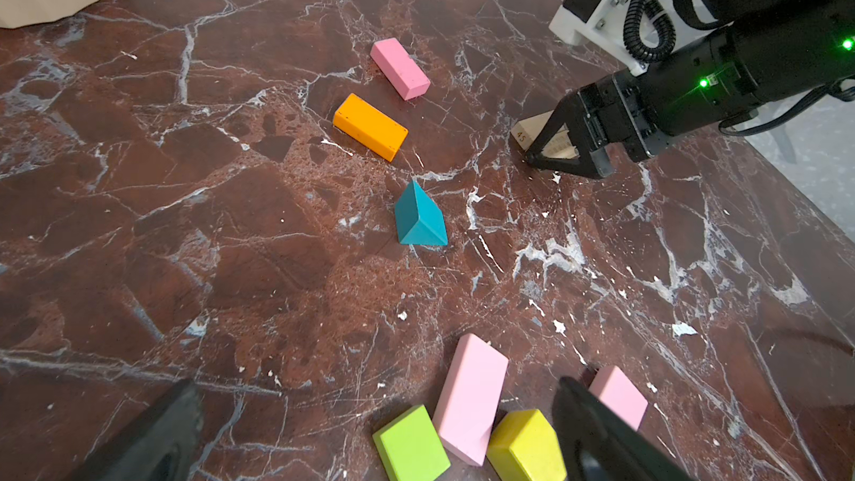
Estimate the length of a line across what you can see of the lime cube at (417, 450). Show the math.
True size ≈ 3.3 cm
Edge pixels: (383, 466), (440, 440)
Apparent size = sqrt((440 - 383)^2 + (466 - 440)^2) = 63 px
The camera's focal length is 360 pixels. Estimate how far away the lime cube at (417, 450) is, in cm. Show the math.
Distance from the camera = focal length * true size / apparent size = 360 * 3.3 / 63 = 18.9 cm
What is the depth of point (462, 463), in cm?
20.9
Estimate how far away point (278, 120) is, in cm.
28.7
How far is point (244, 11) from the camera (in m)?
0.34
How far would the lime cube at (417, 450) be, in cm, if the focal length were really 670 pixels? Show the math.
Distance from the camera = focal length * true size / apparent size = 670 * 3.3 / 63 = 35.1 cm
